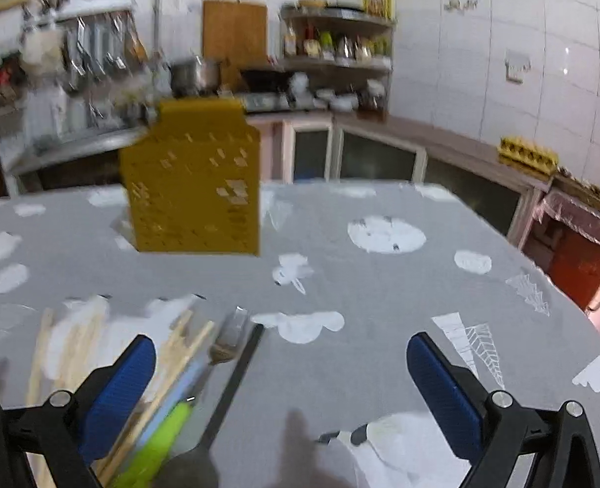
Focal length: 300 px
Query: Please compare the dark ladle @ (199, 460) and the fork @ (228, 336) and say which is nearer to the camera.
Result: dark ladle
Query: Which one is closer to the lens, the spot at pixel (397, 415) or the green-handled utensil @ (160, 439), in this image?
Result: green-handled utensil @ (160, 439)
Query: Say the depth of the spot at pixel (435, 91). Report lengths in centimeters. Just the number.
Result: 153.1
Query: Range to the spot at pixel (498, 191) (centimeters)? Just the number.
Result: 99.6
Query: State how much farther from the camera the spot at pixel (312, 122) is than the spot at pixel (301, 391). Report lengths in centimeters. Just the number.
Result: 123.5
Query: Which is further into the scene, the spot at pixel (261, 249) or the spot at pixel (353, 109)?
Result: spot at pixel (353, 109)
